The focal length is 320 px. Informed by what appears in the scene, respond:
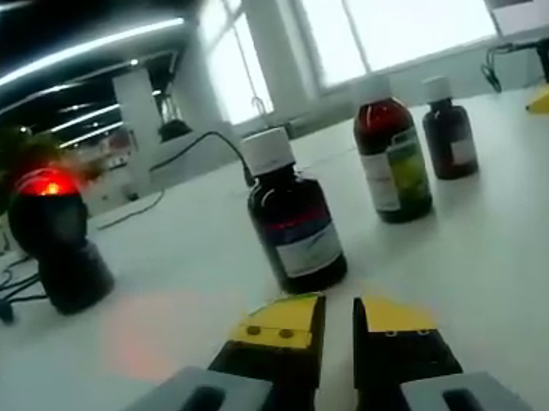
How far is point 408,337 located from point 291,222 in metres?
0.108

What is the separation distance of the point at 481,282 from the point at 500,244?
35 mm

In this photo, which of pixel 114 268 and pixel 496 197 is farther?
pixel 114 268

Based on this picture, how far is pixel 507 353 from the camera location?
8.7 centimetres

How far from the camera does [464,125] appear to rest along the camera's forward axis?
9.52 inches

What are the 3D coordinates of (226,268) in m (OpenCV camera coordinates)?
(-0.043, 0.056, 0.272)

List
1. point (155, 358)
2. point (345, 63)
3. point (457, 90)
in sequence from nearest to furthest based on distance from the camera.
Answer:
point (155, 358) < point (457, 90) < point (345, 63)

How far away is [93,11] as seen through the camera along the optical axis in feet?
8.038

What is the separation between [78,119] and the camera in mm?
4231

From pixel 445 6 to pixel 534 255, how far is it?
4.800ft

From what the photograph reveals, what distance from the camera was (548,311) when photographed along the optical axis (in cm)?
9.0

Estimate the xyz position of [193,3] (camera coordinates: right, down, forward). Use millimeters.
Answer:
(-1085, -2361, 3165)

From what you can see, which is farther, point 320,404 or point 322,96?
point 322,96

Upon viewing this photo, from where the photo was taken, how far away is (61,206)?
272mm

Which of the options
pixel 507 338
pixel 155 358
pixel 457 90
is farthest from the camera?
pixel 457 90

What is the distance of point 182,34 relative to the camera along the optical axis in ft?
12.263

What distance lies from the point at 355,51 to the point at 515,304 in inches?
73.23

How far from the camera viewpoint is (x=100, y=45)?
3.074 meters

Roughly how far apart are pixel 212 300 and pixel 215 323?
0.034m

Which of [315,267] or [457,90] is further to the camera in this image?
[457,90]

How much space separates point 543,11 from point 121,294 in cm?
122.5

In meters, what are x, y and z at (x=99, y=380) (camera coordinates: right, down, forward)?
(-0.124, 0.121, 0.167)

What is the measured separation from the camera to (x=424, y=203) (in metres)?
0.218
